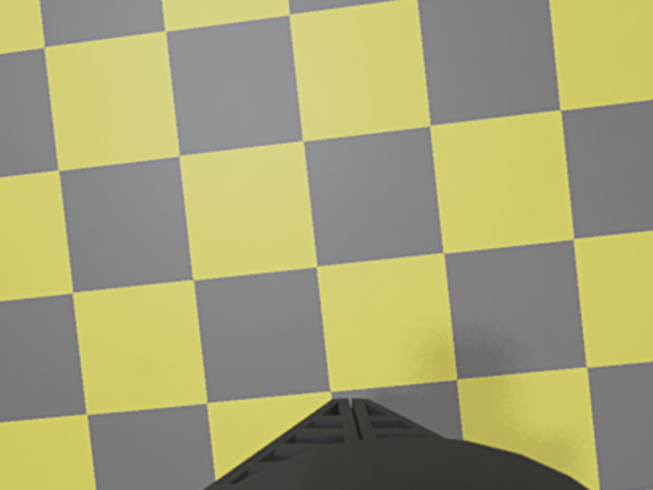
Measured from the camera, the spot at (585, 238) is 22.3 cm away.
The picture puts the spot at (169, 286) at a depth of 22.8 cm.
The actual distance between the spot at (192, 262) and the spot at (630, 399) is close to 20.0 cm.
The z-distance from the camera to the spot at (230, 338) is 22.7 cm.
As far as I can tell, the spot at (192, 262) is 22.8 cm from the camera.
